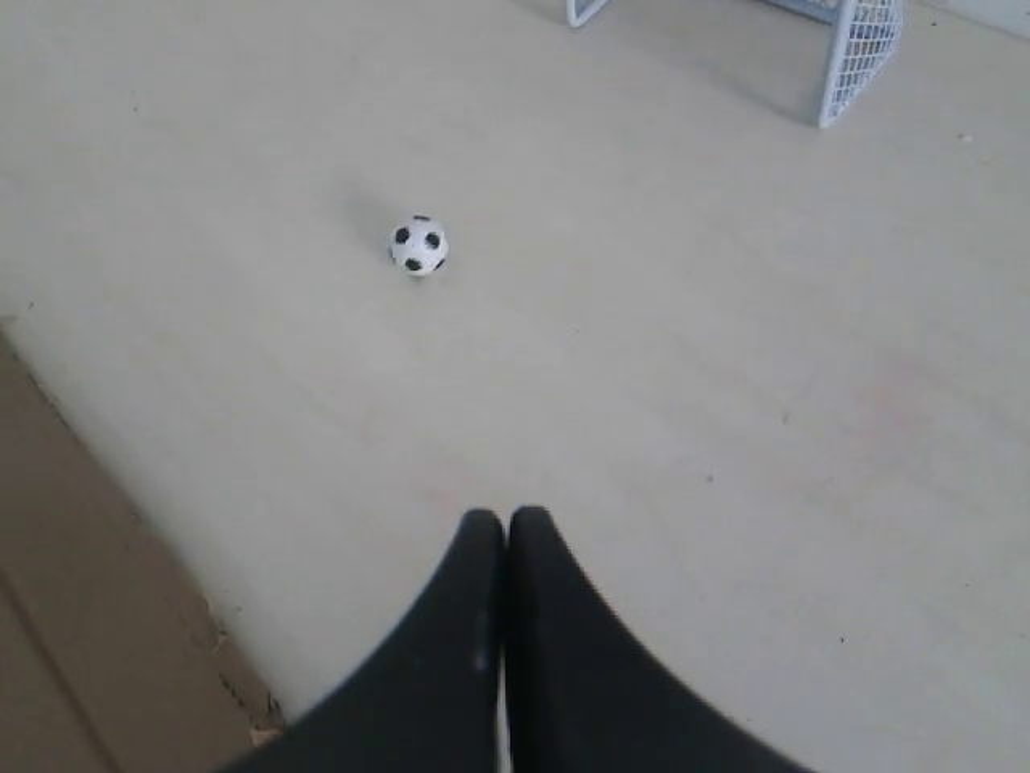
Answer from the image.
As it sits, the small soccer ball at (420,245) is 33 mm tall.
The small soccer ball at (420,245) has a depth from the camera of 466 mm.
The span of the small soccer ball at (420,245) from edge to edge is 33 mm.
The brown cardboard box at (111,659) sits 386 mm from the camera.
